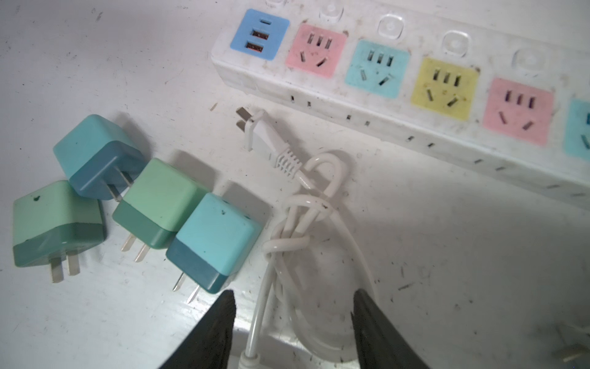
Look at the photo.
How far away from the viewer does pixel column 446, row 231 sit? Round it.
Approximately 14 cm.

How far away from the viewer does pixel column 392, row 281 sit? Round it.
Approximately 14 cm.

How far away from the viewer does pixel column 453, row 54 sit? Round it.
Approximately 13 cm.

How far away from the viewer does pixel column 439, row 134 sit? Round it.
Approximately 12 cm.

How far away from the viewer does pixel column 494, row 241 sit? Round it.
Approximately 14 cm.

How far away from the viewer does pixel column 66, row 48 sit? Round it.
Approximately 20 cm.

